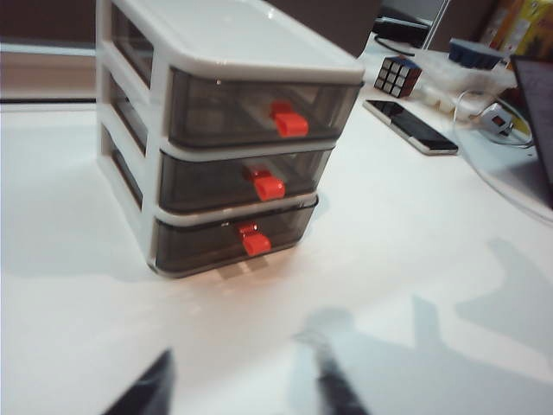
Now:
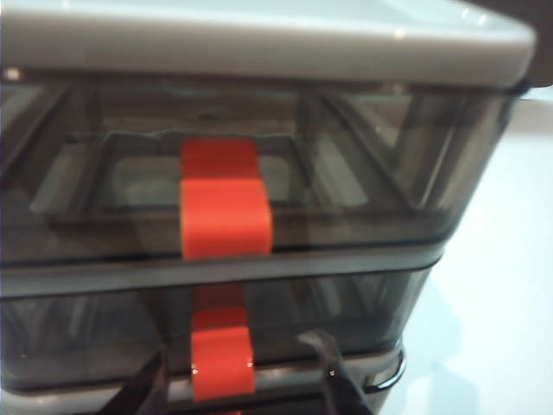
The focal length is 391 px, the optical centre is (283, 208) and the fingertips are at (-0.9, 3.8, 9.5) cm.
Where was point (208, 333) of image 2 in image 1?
[262, 178]
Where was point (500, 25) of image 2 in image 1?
[356, 64]
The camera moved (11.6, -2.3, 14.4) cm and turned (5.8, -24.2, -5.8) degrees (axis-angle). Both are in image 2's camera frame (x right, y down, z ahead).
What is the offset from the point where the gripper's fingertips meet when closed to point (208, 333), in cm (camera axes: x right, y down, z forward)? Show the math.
Same point in image 1: (262, 178)
Lens distortion: small
With the camera's turn undone = (262, 178) rotated by (-5.8, 24.2, 5.8) degrees = (435, 224)
Disparity in x = 435 − 208 = 227 px
Pixels from centre = 435 − 283 = 152 px
Depth = (focal length × move right − pixels from centre × move ahead) ÷ disparity = (391 × 11.6 − 152 × 14.4) ÷ 227 = (4535.6 − 2188.8) ÷ 227 = 2346.8 ÷ 227 = 10.3 cm
Right of the camera = (x − centre x) × depth ÷ focal length = (208 − 283) × 10.3 ÷ 391 = -2.0 cm
Down from the camera = (y − centre y) × depth ÷ focal length = (333 − 208) × 10.3 ÷ 391 = 3.3 cm
Offset = (right, down, depth) − fingertips = (-2.0, 3.3, 10.3) − (-0.9, 3.8, 9.5) = (-1.1, -0.5, 0.8) cm
Between the fingers? maybe
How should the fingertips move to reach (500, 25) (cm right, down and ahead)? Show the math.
Same point in image 1: (356, 64)
Lens distortion: small
With the camera's turn undone = (356, 64) rotated by (-5.8, 24.2, 5.8) degrees = (564, 103)
Disparity in y = 103 − 25 = 78 px
Pixels from centre = 103 − 208 = -105 px
Depth = (focal length × move down − pixels from centre × move ahead) ÷ disparity = (391 × (-2.3) − (-105) × 14.4) ÷ 78 = (-899.3 − (-1512)) ÷ 78 = 612.7 ÷ 78 = 7.9 cm
Right of the camera = (x − centre x) × depth ÷ focal length = (500 − 283) × 7.9 ÷ 391 = 4.4 cm
Down from the camera = (y − centre y) × depth ÷ focal length = (25 − 208) × 7.9 ÷ 391 = -3.7 cm
Offset = (right, down, depth) − fingertips = (4.4, -3.7, 7.9) − (-0.9, 3.8, 9.5) = (5.3, -7.5, -1.6) cm
Between the fingers? no
